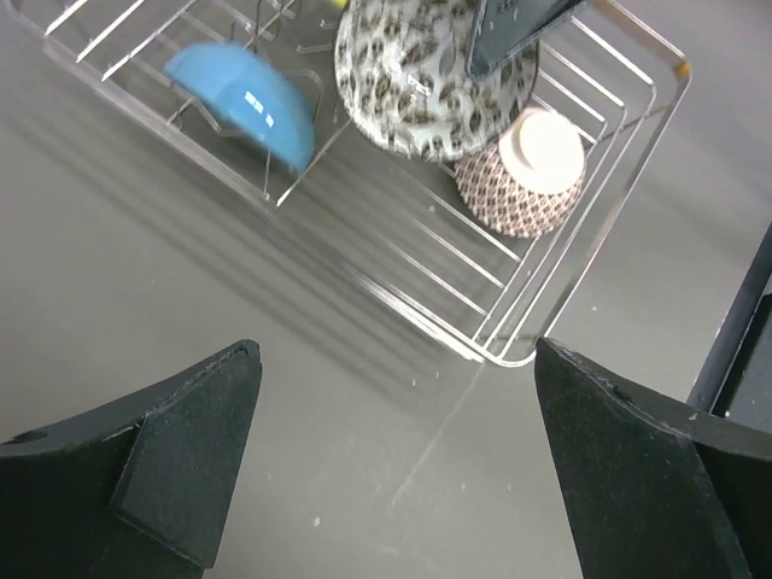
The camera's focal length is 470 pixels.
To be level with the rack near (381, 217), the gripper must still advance 237 mm.
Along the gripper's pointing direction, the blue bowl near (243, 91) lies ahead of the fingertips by 209 mm.
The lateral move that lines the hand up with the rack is 13 mm left.
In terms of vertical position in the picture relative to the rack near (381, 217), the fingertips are further down.
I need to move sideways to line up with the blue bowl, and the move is 99 mm left.
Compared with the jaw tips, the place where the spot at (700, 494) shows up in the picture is lower.
